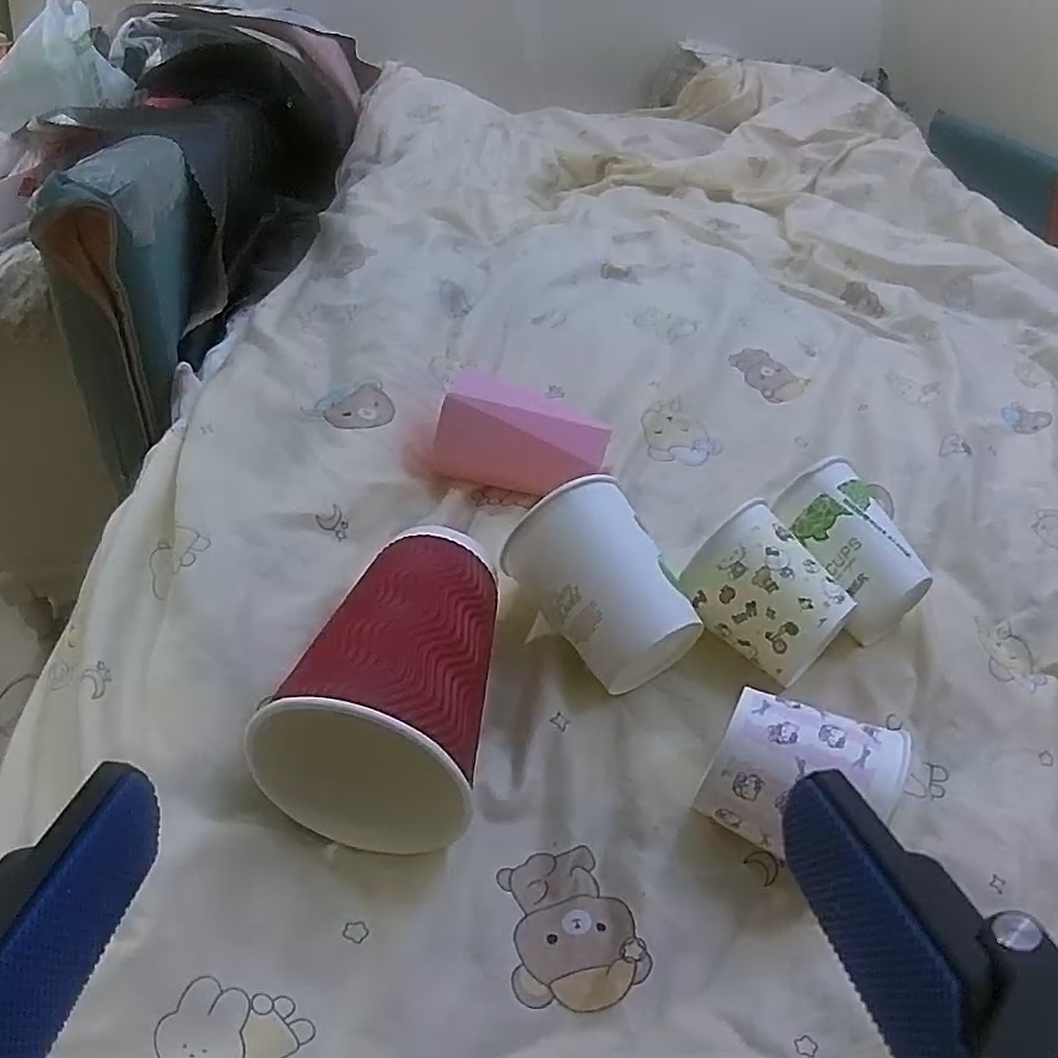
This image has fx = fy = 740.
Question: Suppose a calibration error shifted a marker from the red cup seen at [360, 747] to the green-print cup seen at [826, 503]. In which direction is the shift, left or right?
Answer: Right

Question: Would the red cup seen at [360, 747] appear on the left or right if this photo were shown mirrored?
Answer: Right

